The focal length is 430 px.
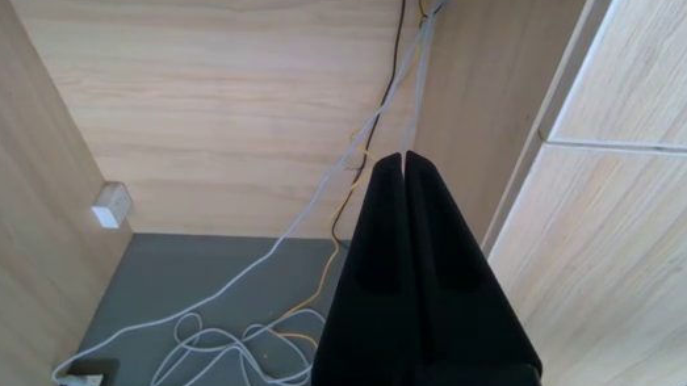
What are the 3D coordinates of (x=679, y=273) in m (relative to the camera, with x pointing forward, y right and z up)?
(0.421, 0.337, -0.081)

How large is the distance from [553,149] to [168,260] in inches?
40.88

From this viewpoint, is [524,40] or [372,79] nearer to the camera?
[524,40]

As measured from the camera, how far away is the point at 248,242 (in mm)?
1171

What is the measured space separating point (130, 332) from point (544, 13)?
3.526 ft

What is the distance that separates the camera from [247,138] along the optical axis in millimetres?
953

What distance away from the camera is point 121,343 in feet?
3.384

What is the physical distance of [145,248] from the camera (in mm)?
1170

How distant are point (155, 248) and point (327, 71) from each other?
0.689m

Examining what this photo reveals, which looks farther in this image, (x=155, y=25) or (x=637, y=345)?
(x=155, y=25)

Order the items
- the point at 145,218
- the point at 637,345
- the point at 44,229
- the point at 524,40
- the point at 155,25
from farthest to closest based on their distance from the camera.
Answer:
1. the point at 145,218
2. the point at 44,229
3. the point at 155,25
4. the point at 637,345
5. the point at 524,40

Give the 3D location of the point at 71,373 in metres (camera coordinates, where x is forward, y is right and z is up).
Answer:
(0.992, -0.595, -0.395)

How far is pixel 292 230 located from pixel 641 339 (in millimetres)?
836

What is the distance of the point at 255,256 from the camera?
44.98 inches

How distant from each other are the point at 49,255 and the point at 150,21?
0.509 meters

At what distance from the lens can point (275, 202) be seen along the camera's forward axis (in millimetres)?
1098

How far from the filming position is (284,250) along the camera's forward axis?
1.156 meters

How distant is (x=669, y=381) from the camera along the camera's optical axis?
1.918ft

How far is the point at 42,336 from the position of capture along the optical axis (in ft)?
2.993

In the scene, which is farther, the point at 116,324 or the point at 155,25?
the point at 116,324

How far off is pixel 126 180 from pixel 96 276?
234mm

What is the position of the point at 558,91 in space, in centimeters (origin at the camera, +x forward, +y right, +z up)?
(31.5, 15.9, 7.5)

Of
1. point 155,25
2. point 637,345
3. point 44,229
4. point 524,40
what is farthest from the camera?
point 44,229
